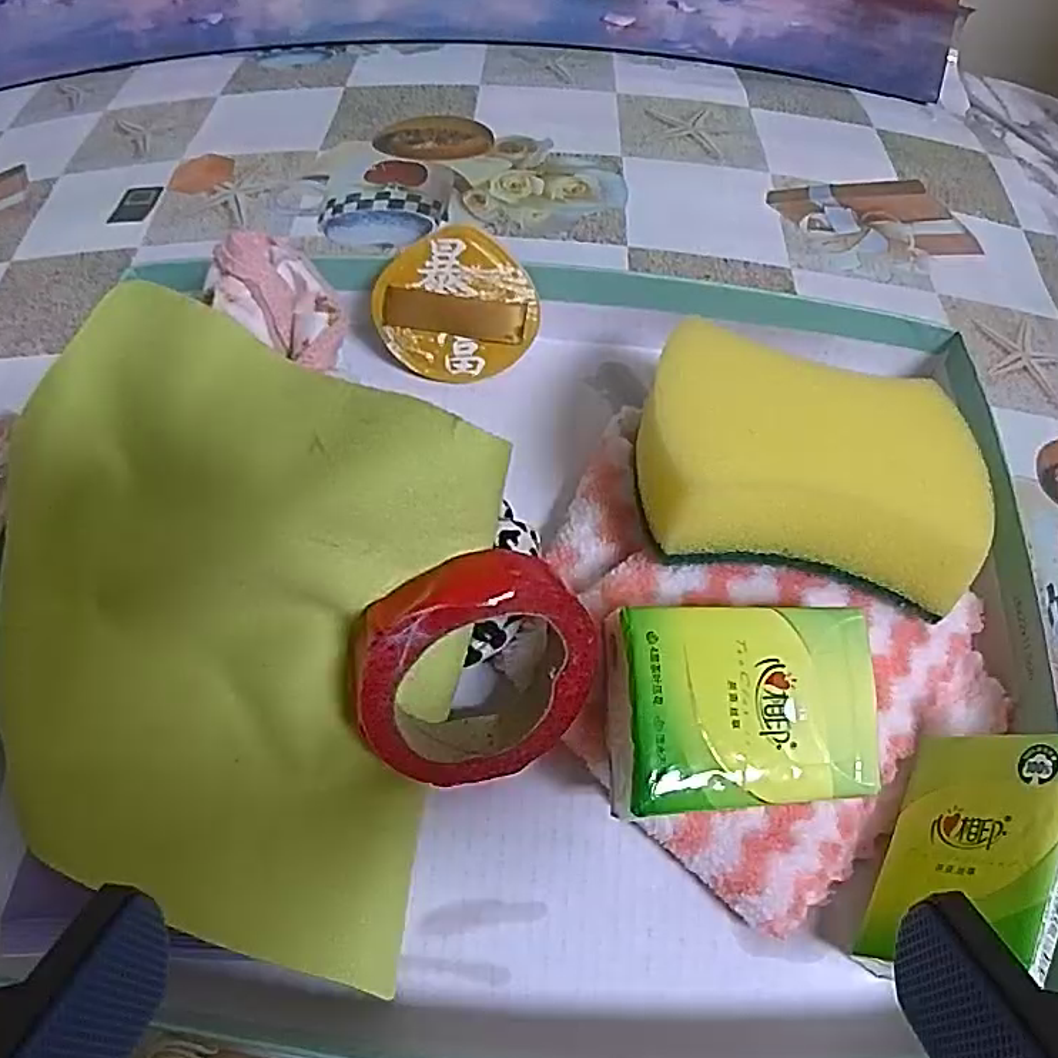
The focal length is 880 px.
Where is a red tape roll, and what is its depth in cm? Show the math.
Position in the image: (479, 586)
Opposite edges: (363, 736), (580, 606)
Span in the image = √((580 - 363)² + (736 - 606)²) = 253 px
Real span ≈ 5.6 cm
Distance = focal length × real span / span in the image = 880 × 5.6 / 253 = 19.5 cm
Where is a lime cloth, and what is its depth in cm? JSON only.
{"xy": [210, 502], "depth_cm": 19.1}
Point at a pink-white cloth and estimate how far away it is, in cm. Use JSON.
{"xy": [773, 863], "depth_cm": 19.5}
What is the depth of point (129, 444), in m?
0.201
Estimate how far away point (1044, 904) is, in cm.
16.3
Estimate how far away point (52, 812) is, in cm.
16.8
